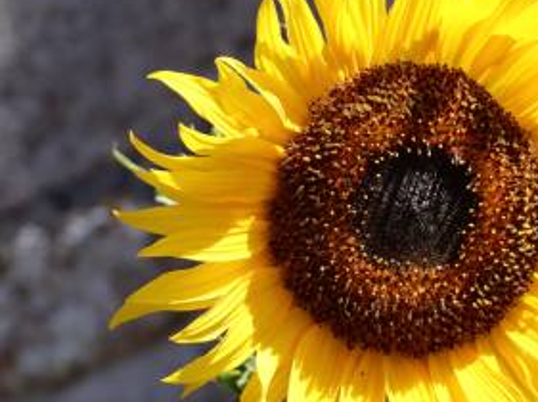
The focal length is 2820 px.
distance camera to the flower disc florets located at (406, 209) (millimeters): 792
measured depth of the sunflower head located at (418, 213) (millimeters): 794
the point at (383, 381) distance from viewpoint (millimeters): 779
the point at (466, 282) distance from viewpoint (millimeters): 789
